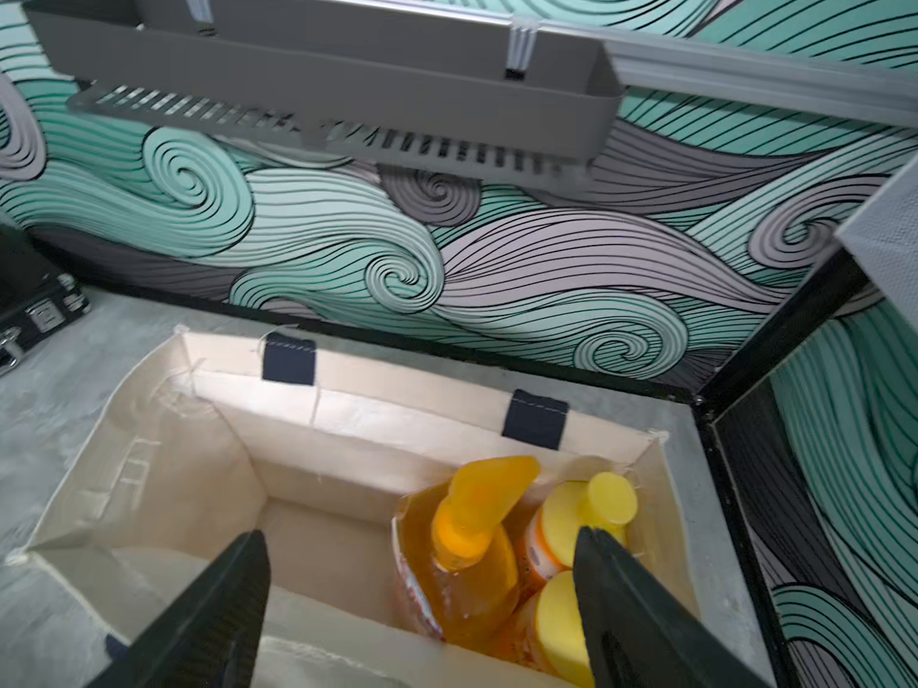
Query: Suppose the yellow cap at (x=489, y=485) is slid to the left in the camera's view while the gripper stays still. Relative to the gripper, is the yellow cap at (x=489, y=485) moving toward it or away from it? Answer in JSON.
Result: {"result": "toward it"}
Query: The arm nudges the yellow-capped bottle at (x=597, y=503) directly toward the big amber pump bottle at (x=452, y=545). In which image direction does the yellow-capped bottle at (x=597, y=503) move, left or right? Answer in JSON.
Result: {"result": "left"}
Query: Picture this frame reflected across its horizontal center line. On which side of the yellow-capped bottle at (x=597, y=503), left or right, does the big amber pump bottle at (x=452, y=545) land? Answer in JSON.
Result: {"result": "left"}
